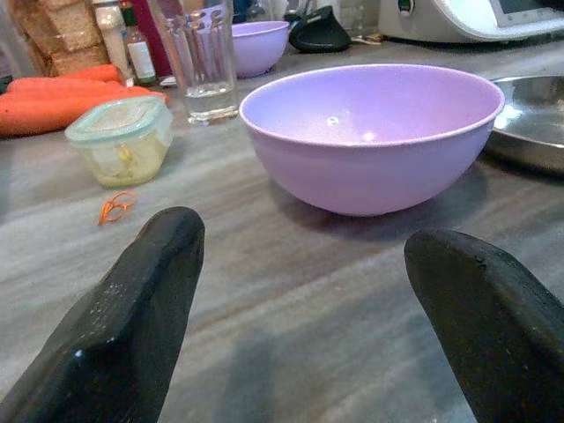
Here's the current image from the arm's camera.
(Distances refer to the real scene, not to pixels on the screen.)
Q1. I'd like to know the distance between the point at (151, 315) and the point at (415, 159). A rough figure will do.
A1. 0.13 meters.

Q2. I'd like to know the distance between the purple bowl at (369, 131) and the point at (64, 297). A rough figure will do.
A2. 0.22 meters.

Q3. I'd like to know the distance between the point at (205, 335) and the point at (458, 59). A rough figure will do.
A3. 0.53 meters.

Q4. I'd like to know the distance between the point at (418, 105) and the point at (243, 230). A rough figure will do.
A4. 0.15 meters.

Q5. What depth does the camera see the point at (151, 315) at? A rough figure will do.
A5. 0.06 meters.

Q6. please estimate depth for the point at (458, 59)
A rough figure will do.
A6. 0.51 meters.

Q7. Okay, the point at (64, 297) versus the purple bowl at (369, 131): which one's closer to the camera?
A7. The point at (64, 297).

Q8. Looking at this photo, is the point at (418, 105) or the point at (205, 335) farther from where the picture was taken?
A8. The point at (418, 105).

